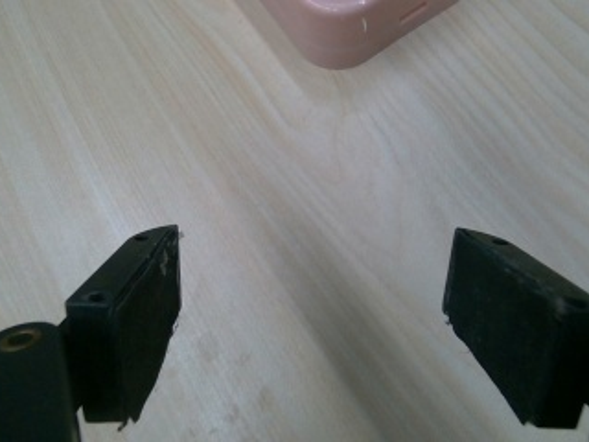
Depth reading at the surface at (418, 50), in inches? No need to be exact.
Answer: Estimated at 7 in.
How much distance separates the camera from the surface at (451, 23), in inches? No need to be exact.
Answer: About 7 in from the camera.
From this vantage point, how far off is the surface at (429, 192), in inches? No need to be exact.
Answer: It's about 6 in away.
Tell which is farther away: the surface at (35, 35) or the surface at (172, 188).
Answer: The surface at (35, 35) lies farther out.
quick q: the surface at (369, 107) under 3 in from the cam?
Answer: no
